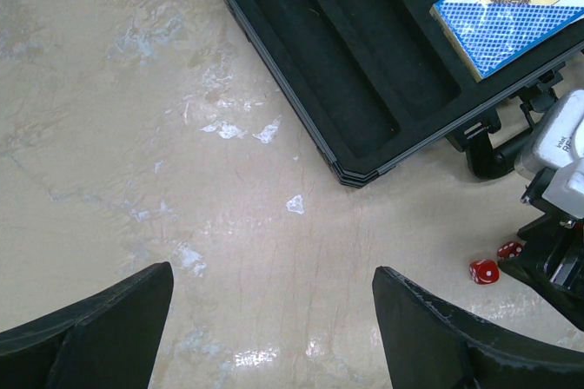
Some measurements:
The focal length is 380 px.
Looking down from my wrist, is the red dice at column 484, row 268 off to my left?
no

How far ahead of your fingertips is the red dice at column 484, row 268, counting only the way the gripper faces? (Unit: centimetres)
The red dice at column 484, row 268: 9.1cm.

